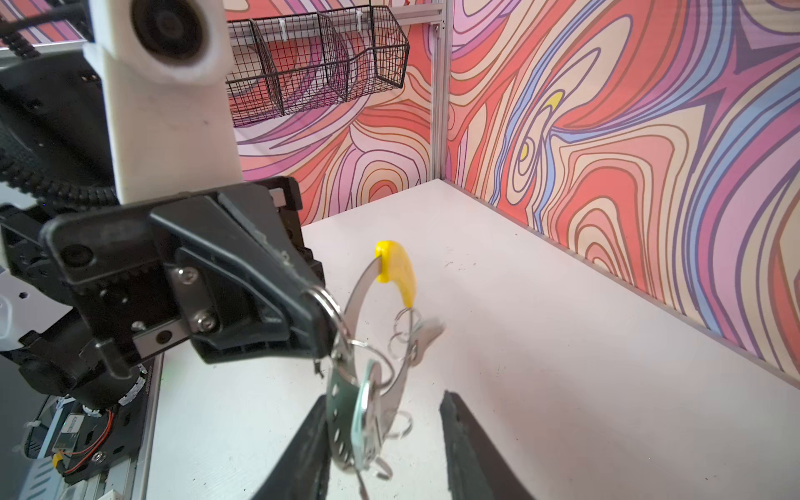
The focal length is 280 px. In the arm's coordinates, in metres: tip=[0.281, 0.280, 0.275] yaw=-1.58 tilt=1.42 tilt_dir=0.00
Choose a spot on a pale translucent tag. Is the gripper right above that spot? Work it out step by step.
Pale translucent tag: pixel (361, 415)
Going straight down, the gripper lands at: (381, 418)
Offset right in the image ≈ -0.005 m
Offset up in the image ≈ -0.006 m
Image right, in the arm's axes = (cos(yaw), sin(yaw)) = (cos(-1.58), sin(-1.58)) = (-0.009, -1.000)
Image up, in the arm's axes = (-sin(yaw), cos(yaw)) = (1.000, -0.009)
Move = offset right · image right + offset up · image up = -0.005 · (-0.009, -1.000) + (-0.006) · (1.000, -0.009) = (-0.006, 0.005) m
Goal = tip + move = (0.281, 0.280) + (-0.006, 0.005) = (0.275, 0.285) m
Length of the move = √((-0.006)² + 0.005²) = 0.008 m
Lined up (within 0.02 m)? 0.008 < 0.02, so yes
